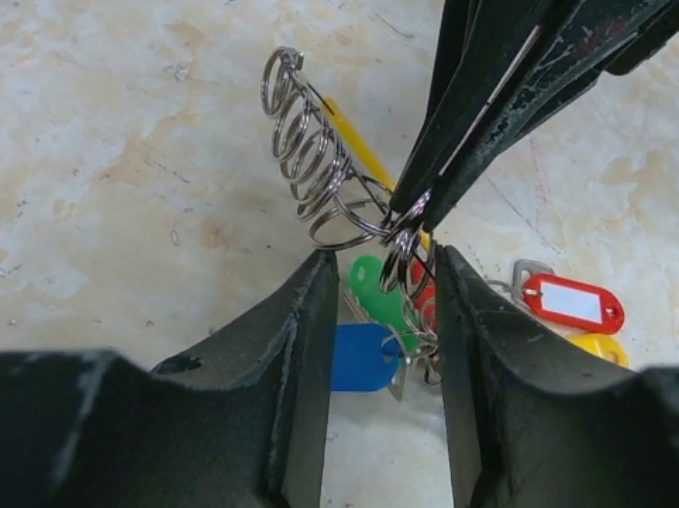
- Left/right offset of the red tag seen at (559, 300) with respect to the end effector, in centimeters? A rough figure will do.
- Right by 8 centimeters.
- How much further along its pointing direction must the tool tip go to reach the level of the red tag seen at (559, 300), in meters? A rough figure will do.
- 0.04 meters.
